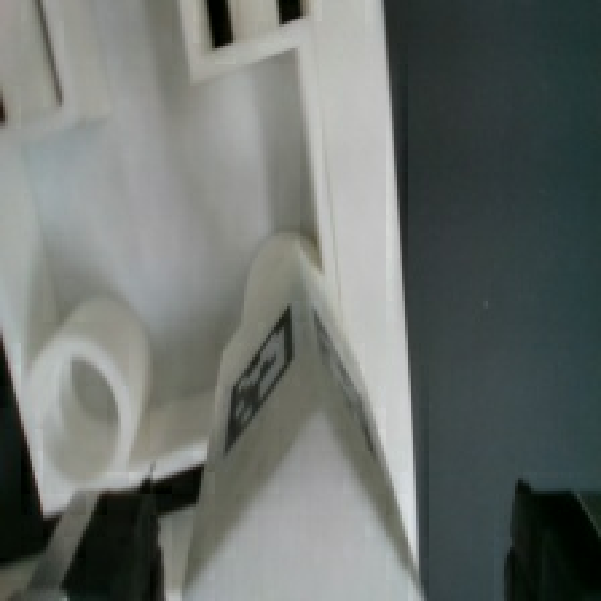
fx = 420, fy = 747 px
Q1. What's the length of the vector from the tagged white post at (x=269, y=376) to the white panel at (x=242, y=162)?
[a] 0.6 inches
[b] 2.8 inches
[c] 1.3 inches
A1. b

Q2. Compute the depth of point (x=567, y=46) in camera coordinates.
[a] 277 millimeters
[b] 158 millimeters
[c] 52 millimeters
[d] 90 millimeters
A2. b

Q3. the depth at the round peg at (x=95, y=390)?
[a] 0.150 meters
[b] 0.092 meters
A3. a

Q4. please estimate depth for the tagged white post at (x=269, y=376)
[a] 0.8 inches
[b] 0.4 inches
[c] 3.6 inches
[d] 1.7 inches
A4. c

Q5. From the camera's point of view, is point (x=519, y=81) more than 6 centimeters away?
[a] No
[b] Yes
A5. b

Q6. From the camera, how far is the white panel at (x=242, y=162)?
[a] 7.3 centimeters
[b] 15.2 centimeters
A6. b

